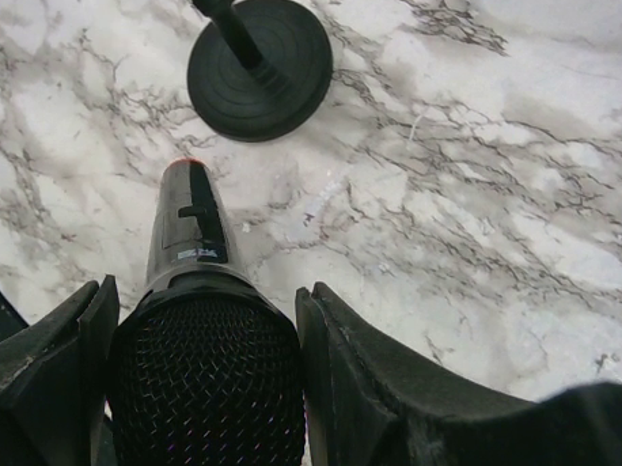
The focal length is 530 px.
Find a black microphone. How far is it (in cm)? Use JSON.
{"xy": [207, 405], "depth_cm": 11.2}
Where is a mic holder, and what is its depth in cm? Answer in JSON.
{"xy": [261, 61], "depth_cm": 38.7}
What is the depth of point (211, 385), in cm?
11.4
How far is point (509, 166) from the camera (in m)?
0.34
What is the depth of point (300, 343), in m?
0.13
